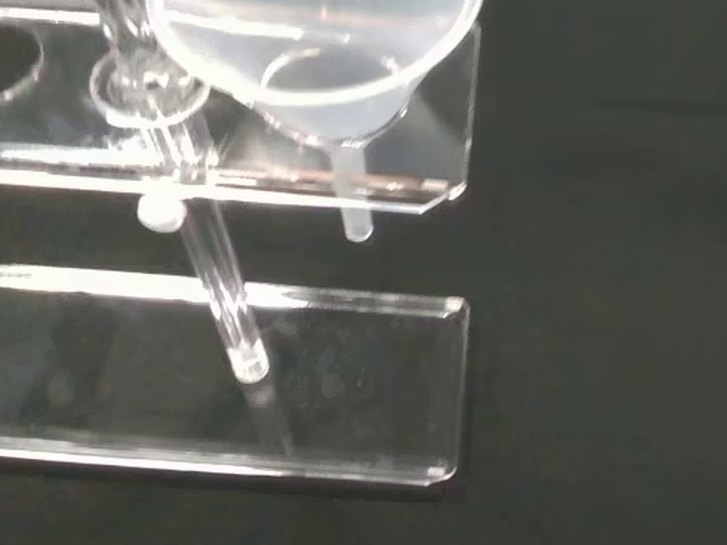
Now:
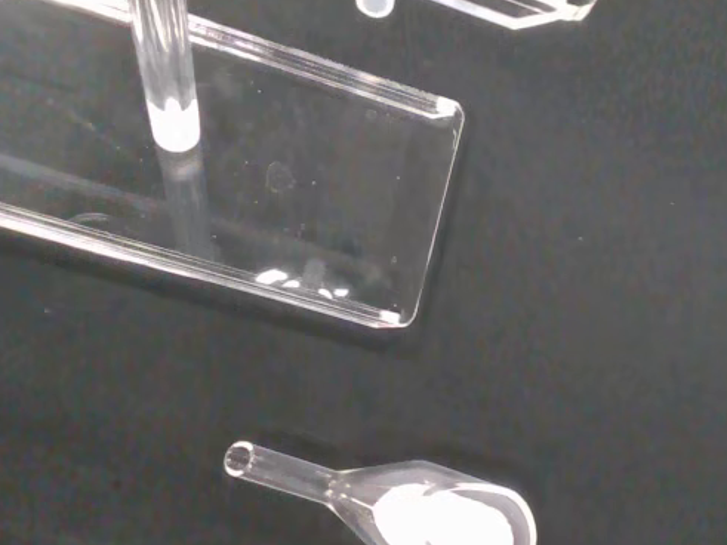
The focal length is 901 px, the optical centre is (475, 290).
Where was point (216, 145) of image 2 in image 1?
[283, 371]
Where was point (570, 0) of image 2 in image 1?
[450, 185]
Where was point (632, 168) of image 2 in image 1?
[614, 318]
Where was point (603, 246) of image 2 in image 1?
[602, 383]
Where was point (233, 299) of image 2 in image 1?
[310, 485]
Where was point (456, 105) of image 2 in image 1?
[462, 301]
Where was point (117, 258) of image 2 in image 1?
[217, 472]
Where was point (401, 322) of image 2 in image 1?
[446, 475]
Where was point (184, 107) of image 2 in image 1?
[251, 344]
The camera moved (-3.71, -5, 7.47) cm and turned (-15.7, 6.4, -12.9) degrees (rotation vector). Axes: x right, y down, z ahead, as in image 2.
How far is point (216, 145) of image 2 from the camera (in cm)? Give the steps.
Match in image 1: (283, 371)
Lens distortion: small
Corrected for the turn = (283, 371) rotated by (15.7, -6.4, 12.9) degrees = (185, 63)
Parallax in y = 63 - 145 = -82 px
Pixels from centre = 63 - 290 = -227 px
Depth = (focal length × move down - pixels from centre × move ahead) / parallax = (901 × (-5) - (-227) × 7.47) / (-82) = (-4505 - (-1695.69)) / (-82) = -2809.31 / (-82) = 34.3 cm
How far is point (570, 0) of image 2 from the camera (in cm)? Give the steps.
Match in image 1: (450, 185)
Lens distortion: small
Corrected for the turn = (450, 185) rotated by (15.7, -6.4, 12.9) degrees = (399, -96)
Parallax in x = 399 - 570 = -171 px
Pixels from centre = 399 - 475 = -76 px
Depth = (focal length × move right - pixels from centre × move ahead) / parallax = (901 × (-3.71) - (-76) × 7.47) / (-171) = (-3342.71 - (-567.72)) / (-171) = -2774.99 / (-171) = 16.2 cm
